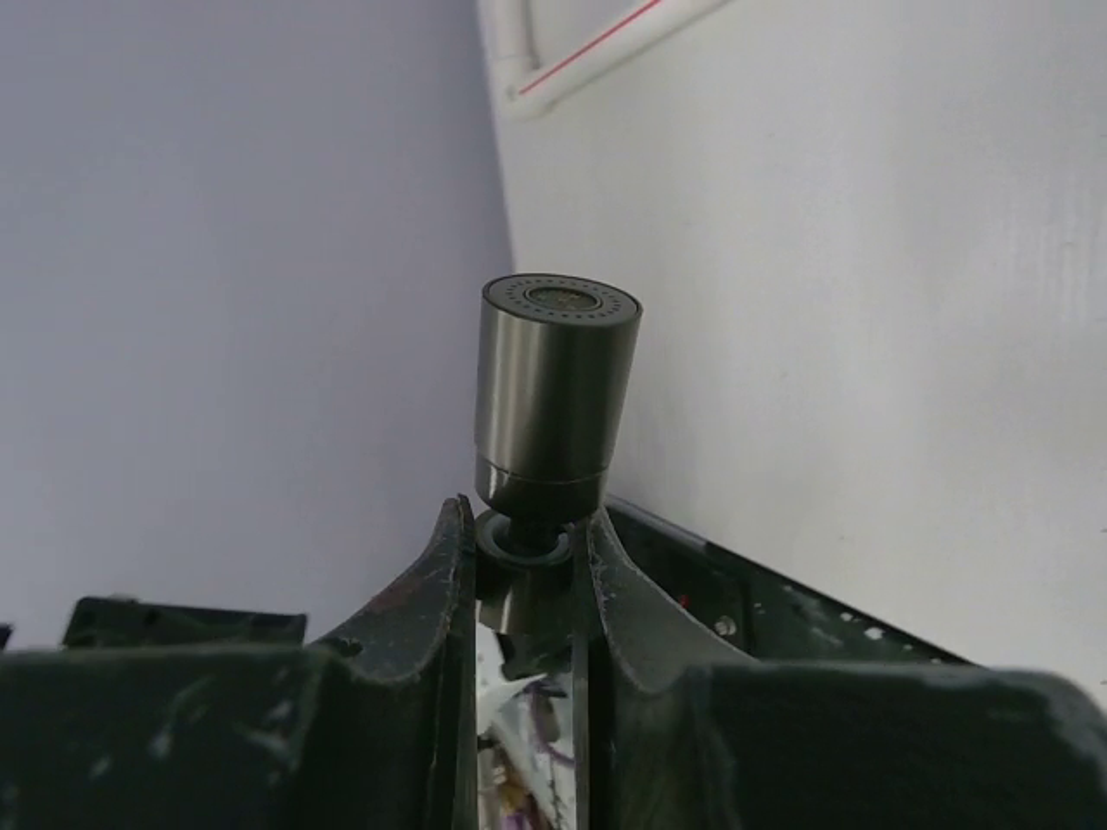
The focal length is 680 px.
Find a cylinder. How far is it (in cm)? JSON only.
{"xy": [559, 336], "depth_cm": 10.6}
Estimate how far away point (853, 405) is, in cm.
34.1
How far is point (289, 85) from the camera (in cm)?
64.6
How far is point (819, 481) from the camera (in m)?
0.37
